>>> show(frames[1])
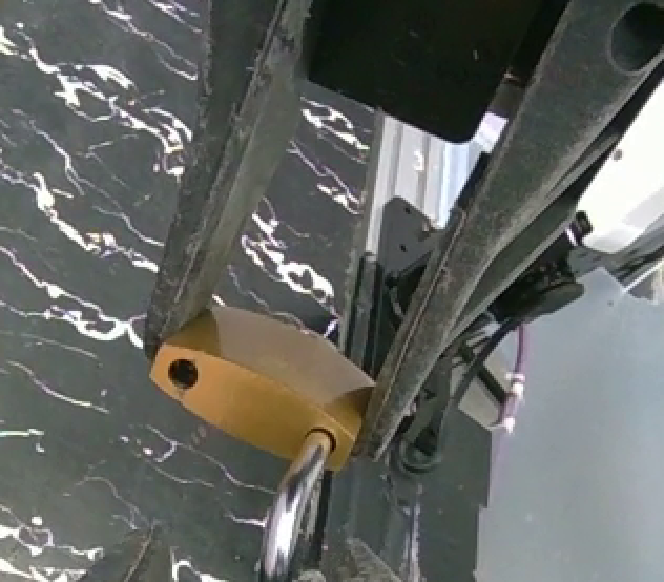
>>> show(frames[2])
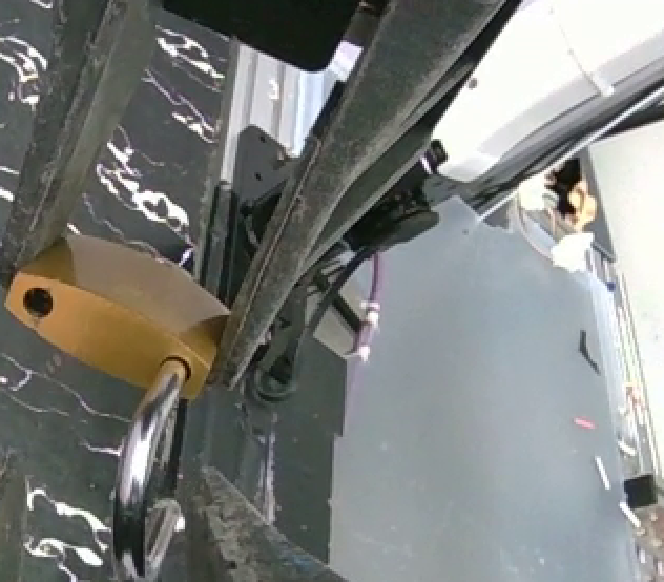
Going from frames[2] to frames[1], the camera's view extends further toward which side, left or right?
left

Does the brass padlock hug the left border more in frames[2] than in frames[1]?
yes

